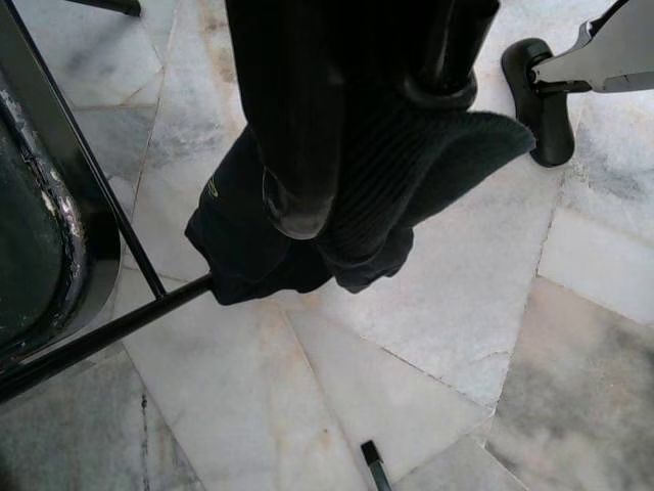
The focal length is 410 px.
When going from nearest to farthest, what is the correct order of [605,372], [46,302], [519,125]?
[519,125] → [46,302] → [605,372]

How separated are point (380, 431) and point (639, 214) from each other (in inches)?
20.18

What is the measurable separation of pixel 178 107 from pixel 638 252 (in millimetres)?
738

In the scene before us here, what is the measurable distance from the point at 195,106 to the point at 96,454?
587 mm

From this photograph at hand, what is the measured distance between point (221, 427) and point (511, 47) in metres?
0.73

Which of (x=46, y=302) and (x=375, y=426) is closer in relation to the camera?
(x=46, y=302)

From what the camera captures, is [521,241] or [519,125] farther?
[521,241]

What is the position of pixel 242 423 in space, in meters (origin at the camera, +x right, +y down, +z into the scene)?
(-0.131, 0.279, 0.647)

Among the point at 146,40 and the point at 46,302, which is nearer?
the point at 46,302

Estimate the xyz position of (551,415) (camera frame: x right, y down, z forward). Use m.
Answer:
(0.348, 0.255, 0.616)

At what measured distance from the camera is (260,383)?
643mm

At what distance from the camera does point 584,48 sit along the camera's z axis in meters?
0.42

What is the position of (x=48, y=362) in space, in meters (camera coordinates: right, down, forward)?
(-0.231, 0.095, 0.337)

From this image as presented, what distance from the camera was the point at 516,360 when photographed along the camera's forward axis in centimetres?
61.7

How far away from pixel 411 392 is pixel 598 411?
0.29 metres

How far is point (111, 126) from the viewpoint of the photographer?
642mm

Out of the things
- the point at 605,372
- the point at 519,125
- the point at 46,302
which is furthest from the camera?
the point at 605,372

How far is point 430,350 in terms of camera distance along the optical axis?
62.3 cm

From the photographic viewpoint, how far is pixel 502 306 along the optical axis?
61.7cm

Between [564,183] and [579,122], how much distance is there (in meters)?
0.09

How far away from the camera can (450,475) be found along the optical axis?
0.63 meters

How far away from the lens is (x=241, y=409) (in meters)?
0.65

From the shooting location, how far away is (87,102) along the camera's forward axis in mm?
642
